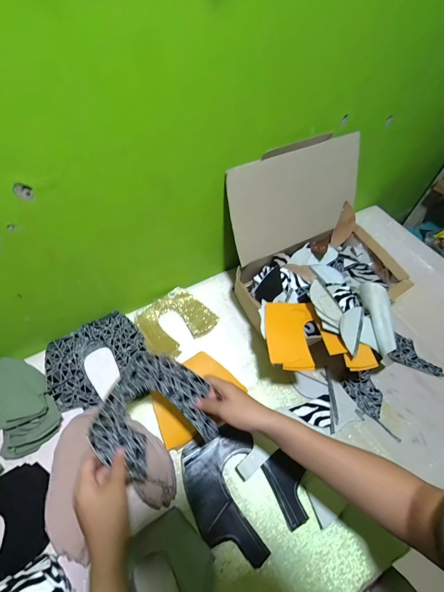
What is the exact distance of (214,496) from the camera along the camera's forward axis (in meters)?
0.44

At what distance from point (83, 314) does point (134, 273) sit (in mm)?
132

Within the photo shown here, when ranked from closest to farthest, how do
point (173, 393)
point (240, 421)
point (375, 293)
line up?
point (240, 421)
point (173, 393)
point (375, 293)

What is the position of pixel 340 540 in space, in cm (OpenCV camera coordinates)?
(18.3, 37.6, 43.2)

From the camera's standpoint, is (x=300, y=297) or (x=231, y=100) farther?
(x=300, y=297)

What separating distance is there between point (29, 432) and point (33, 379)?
3.45 inches

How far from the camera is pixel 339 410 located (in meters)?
0.53

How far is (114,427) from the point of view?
39.9 centimetres

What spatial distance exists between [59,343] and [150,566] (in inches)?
15.85

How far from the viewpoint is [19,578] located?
377 millimetres

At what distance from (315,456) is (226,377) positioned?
22.3 cm

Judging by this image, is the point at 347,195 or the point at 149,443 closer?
the point at 149,443

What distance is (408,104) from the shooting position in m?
0.79

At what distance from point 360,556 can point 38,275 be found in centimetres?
65.7

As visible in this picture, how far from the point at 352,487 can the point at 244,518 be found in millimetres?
187

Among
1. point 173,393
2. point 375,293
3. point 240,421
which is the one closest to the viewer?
point 240,421

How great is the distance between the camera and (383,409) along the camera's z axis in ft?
1.76

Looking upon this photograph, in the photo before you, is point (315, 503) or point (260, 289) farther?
point (260, 289)

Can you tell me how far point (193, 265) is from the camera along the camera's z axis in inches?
25.39

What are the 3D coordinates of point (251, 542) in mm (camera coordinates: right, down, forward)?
(45, 369, 419)

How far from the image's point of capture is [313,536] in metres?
0.44

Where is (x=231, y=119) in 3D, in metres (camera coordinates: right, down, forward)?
(0.015, -0.269, 0.428)

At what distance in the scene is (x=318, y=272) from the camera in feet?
2.05
